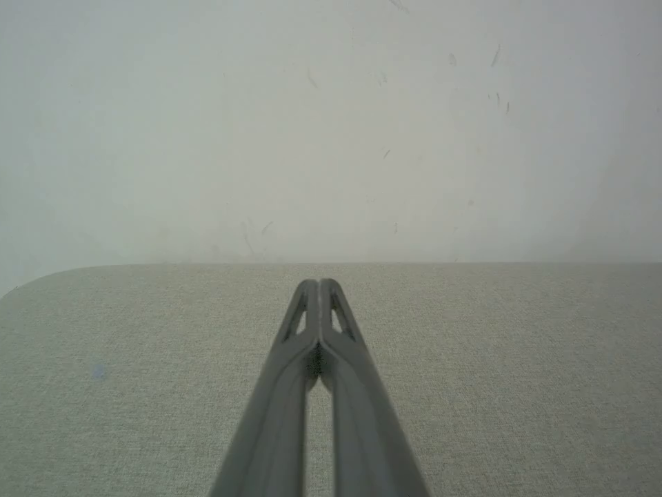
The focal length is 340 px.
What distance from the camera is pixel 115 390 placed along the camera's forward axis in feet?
0.817

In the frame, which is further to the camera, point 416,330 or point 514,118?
point 514,118

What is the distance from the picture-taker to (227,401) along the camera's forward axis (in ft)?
0.782

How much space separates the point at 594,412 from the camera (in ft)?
0.759

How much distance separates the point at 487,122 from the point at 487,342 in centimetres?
37.2

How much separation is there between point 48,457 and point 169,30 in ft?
1.668

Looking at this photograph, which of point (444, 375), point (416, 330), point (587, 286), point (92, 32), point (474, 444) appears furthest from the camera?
point (92, 32)

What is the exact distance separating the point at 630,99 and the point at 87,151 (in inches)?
33.59

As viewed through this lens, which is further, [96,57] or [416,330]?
[96,57]

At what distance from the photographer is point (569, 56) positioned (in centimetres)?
48.5

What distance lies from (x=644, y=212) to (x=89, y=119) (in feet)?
3.109

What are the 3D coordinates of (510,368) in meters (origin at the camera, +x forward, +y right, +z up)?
(0.270, 0.147, -0.099)

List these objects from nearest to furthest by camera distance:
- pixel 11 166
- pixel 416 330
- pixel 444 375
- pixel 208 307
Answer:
1. pixel 444 375
2. pixel 416 330
3. pixel 208 307
4. pixel 11 166

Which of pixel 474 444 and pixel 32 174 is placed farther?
pixel 32 174

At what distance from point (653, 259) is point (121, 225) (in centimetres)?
100.1

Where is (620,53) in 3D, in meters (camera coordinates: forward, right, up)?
(0.482, 0.419, 0.284)

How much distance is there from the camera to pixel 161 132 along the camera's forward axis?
1.730ft

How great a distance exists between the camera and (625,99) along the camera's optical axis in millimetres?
510

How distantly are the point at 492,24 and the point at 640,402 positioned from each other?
48.0 centimetres

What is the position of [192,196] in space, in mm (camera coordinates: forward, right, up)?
(574, -236, 87)

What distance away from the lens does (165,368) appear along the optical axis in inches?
10.56

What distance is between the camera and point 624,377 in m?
0.263

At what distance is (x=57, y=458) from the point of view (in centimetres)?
20.1
